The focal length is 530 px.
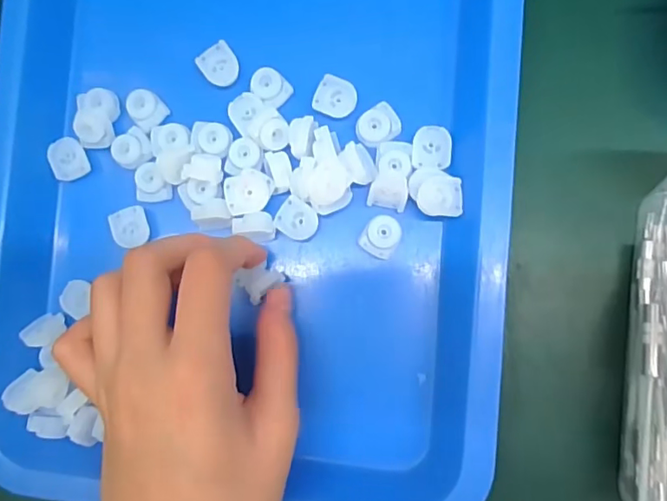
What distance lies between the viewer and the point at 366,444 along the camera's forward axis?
0.762 feet

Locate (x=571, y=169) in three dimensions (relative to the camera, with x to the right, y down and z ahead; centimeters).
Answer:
(10.4, -3.6, 24.8)

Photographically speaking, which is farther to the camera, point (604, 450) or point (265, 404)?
point (604, 450)

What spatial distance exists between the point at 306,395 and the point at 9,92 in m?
0.190

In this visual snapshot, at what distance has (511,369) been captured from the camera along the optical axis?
9.46 inches

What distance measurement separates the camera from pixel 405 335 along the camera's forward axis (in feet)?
0.791

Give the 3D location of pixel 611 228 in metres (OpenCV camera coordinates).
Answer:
(0.120, -0.009, 0.244)

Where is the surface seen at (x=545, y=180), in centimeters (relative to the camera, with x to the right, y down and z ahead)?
(9.3, -3.1, 24.8)

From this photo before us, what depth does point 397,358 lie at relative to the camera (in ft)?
0.788

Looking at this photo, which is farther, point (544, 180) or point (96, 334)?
point (544, 180)

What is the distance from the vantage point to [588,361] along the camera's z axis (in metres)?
0.239

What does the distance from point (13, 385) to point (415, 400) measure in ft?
0.585

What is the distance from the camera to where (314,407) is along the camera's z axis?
23.5 cm

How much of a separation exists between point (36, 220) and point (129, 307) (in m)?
0.087

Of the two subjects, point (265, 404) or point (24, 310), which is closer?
point (265, 404)

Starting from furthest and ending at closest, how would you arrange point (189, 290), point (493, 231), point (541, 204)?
point (541, 204), point (493, 231), point (189, 290)

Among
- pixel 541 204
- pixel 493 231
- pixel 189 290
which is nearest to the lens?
pixel 189 290

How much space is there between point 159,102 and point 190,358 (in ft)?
0.436

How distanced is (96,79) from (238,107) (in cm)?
8.1

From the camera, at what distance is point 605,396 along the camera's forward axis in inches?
9.32

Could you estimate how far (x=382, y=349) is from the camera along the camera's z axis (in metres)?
0.241

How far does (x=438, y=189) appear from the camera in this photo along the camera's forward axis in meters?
0.229

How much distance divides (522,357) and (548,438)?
0.117 feet
